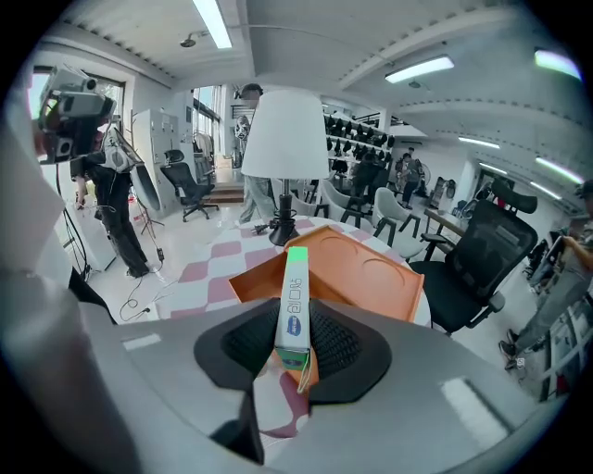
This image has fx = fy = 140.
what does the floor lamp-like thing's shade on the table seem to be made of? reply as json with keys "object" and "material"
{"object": "lamp shade", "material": "fabric"}

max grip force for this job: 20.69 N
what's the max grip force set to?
20.69 N

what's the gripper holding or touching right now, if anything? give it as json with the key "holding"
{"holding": "small narrow white and green box"}

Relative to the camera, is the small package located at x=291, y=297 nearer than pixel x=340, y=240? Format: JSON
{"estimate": true}

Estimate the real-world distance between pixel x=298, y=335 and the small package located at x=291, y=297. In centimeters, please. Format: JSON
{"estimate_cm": 3.2}

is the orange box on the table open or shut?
the orange box is open.

